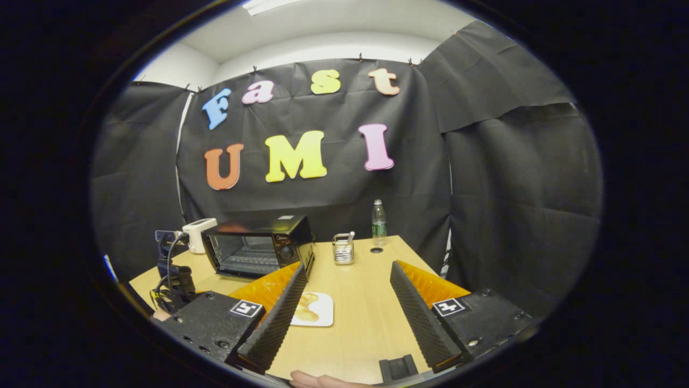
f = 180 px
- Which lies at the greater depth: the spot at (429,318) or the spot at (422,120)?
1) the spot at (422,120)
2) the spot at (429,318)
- 1)
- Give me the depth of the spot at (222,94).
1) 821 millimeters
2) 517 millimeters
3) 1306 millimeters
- 1)
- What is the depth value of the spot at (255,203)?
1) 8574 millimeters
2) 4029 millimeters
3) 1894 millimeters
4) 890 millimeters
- 4)
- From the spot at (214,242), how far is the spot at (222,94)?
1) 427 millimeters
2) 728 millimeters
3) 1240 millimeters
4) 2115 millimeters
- 3)
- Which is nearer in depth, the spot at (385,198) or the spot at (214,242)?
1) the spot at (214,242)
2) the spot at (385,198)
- 1)
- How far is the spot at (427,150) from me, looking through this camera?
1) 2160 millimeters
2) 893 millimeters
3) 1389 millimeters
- 2)
